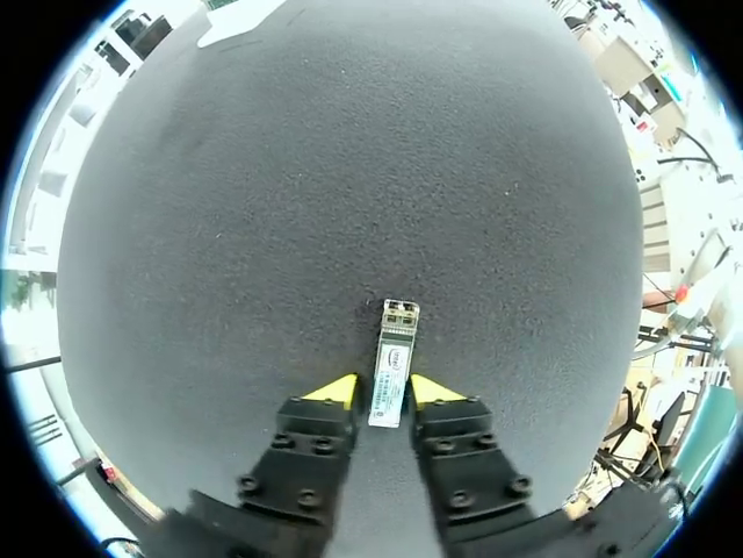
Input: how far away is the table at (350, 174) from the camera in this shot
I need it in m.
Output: 0.103 metres
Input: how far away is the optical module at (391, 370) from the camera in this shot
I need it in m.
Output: 0.094 metres
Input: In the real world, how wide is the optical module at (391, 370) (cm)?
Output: 1.4 centimetres
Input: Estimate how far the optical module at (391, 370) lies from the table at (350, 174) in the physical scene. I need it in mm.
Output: 87 millimetres
